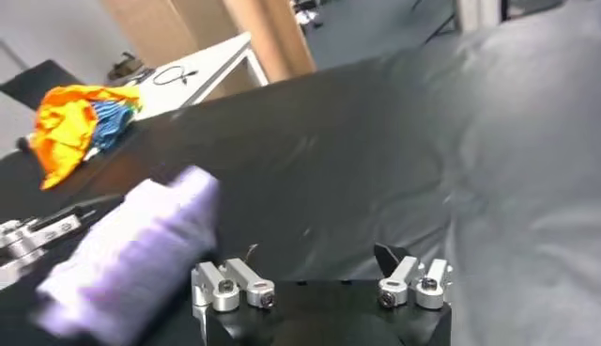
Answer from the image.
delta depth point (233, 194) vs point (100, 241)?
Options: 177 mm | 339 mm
177 mm
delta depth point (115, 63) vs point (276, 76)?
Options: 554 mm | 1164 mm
1164 mm
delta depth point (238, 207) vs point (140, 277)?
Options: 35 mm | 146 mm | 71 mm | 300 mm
146 mm
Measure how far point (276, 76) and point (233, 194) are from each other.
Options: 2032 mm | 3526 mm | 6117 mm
2032 mm
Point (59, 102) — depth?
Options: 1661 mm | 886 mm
886 mm
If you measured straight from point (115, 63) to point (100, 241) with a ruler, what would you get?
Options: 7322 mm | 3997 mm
3997 mm
